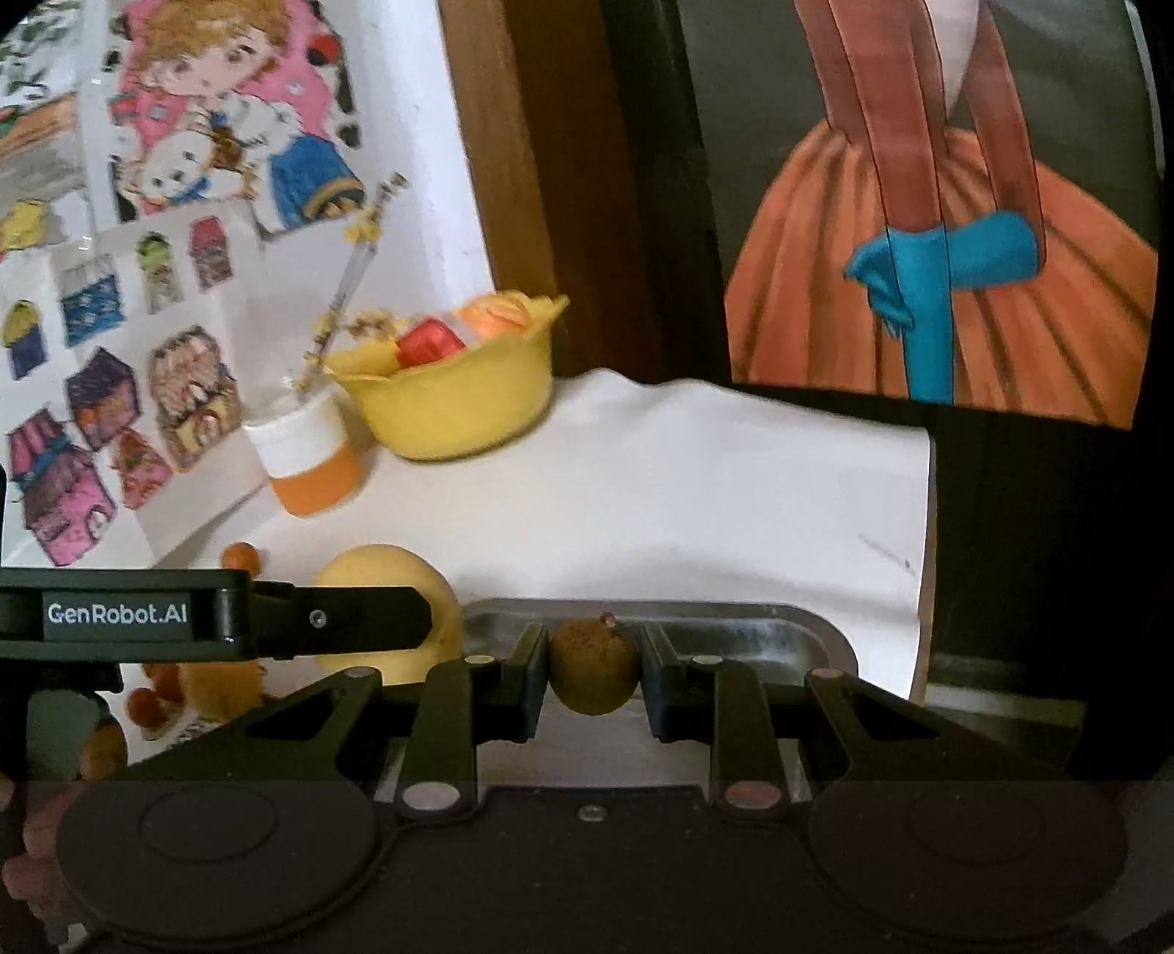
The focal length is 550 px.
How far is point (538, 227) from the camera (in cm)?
49.0
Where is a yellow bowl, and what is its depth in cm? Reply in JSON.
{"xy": [456, 408], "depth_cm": 40.4}
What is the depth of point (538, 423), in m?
0.487
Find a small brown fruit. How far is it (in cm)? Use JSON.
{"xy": [593, 665], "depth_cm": 11.5}
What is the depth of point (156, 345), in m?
0.308
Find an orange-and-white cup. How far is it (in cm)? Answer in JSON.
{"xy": [312, 459], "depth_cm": 39.1}
